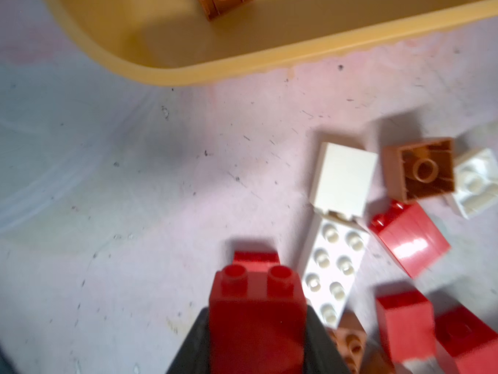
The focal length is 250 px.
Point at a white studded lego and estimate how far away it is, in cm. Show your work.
Location: (482, 188)
Opposite edges: (460, 156), (486, 208)
Span in the image = sqrt((486 - 460)^2 + (208 - 156)^2) = 58 px
Real span ≈ 3.5 cm
Depth = focal length * real span / span in the image = 250 * 3.5 / 58 = 15.1 cm
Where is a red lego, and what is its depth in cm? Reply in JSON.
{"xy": [473, 350], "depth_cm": 15.4}
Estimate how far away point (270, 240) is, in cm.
17.1
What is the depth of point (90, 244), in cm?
17.2
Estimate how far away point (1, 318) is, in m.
0.180
